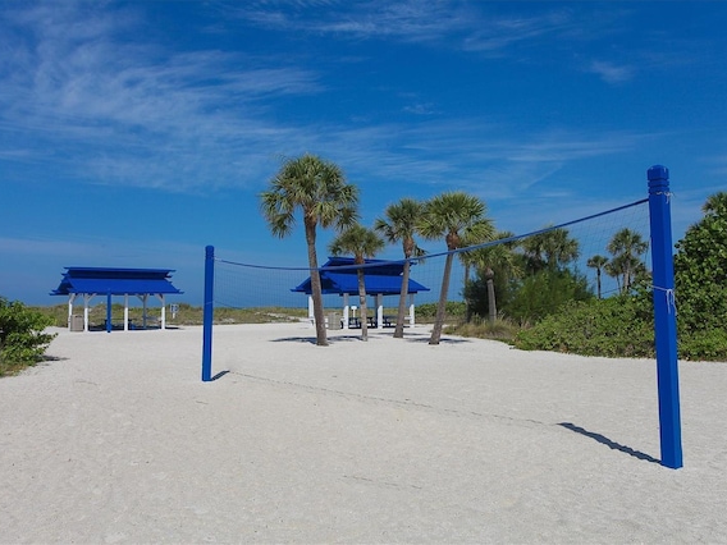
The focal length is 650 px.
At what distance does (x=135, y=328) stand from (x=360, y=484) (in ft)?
95.3

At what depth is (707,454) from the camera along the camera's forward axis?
5.47 meters

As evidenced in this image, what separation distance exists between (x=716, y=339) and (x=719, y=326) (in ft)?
2.25

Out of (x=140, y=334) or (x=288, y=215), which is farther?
(x=140, y=334)

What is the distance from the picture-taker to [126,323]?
94.6 ft

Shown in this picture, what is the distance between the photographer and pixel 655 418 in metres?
7.06

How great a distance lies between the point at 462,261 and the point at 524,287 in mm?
4437

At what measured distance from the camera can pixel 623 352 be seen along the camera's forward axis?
14.5 meters

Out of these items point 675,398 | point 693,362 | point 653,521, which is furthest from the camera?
point 693,362

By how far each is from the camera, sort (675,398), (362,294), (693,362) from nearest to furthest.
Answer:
1. (675,398)
2. (693,362)
3. (362,294)

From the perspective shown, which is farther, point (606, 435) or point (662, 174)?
point (606, 435)

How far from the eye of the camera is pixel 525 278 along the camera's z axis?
27.5m

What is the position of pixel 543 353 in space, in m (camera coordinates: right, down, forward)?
(4.40, 1.99, 15.71)

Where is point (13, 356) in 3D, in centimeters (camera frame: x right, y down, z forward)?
(-662, 159, 1236)

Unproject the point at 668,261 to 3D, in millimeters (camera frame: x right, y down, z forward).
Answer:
(2477, -88, 5185)

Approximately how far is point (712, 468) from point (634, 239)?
35480mm

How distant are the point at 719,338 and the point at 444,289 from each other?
26.1 ft

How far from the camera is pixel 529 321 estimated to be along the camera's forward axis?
2406 cm

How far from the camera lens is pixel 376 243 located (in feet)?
73.1

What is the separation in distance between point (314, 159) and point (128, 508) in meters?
14.7

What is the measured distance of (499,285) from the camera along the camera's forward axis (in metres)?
27.5

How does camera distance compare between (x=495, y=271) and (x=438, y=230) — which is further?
(x=495, y=271)

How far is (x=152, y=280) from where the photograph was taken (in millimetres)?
30552
